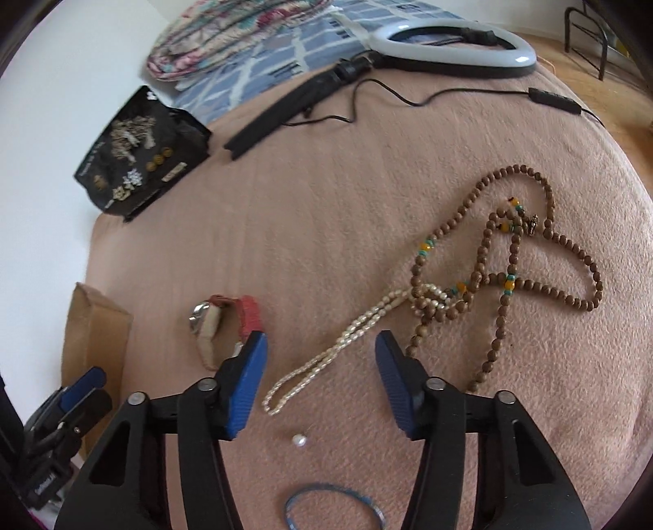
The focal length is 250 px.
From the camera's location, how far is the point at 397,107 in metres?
0.198

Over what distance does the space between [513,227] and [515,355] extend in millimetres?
76

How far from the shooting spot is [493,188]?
0.450ft

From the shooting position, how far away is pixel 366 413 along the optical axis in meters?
0.125

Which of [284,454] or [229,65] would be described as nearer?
[284,454]

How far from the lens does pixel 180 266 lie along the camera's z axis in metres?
0.237

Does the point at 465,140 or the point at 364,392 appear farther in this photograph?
the point at 465,140

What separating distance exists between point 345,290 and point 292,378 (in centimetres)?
6.6

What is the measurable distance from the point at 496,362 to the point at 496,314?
2.7cm

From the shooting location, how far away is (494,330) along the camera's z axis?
11.1 centimetres

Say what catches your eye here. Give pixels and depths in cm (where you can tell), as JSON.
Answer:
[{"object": "red-strapped watch", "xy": [223, 326], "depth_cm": 18.5}, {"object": "white pearl strand", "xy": [327, 355]}, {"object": "brown bead necklace", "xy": [505, 261]}, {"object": "blue bangle", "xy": [327, 505]}]

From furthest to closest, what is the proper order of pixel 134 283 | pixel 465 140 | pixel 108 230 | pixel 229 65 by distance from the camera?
pixel 229 65
pixel 108 230
pixel 134 283
pixel 465 140

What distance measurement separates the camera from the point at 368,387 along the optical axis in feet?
0.427

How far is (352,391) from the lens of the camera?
0.435 ft

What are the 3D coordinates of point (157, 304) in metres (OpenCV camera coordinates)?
(-0.182, 0.037, 0.236)

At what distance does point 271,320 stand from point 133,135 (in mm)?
323

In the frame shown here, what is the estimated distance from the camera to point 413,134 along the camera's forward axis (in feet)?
0.587

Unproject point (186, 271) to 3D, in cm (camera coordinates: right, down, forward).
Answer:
(-13.7, 0.0, 23.0)
